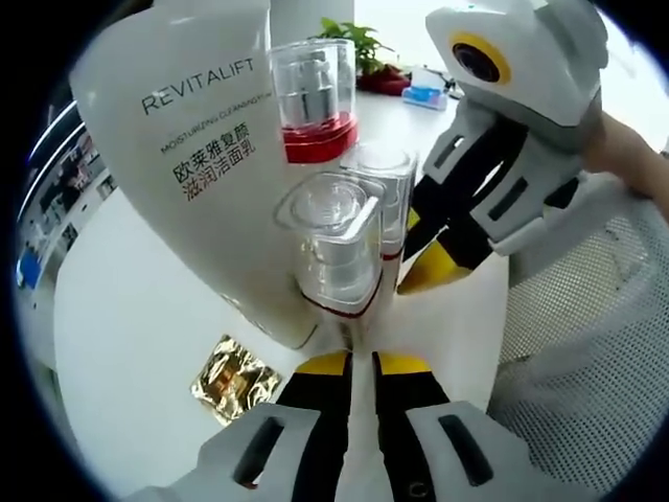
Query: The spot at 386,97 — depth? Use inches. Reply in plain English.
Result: From the lens, the spot at 386,97 is about 26.4 in away.
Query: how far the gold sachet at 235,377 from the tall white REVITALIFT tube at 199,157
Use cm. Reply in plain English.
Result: Going straight from the gold sachet at 235,377 to the tall white REVITALIFT tube at 199,157 covers 15.7 cm.
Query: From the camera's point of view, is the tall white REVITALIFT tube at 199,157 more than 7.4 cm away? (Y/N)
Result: N
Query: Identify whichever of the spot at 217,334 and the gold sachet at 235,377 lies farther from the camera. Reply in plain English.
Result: Of the two, the spot at 217,334 and the gold sachet at 235,377, the farther is the spot at 217,334.
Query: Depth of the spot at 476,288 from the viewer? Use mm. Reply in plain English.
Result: Measured from the camera, the spot at 476,288 is 176 mm away.
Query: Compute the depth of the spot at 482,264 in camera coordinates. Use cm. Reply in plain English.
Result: The distance between the lens and the spot at 482,264 is 19.2 cm.
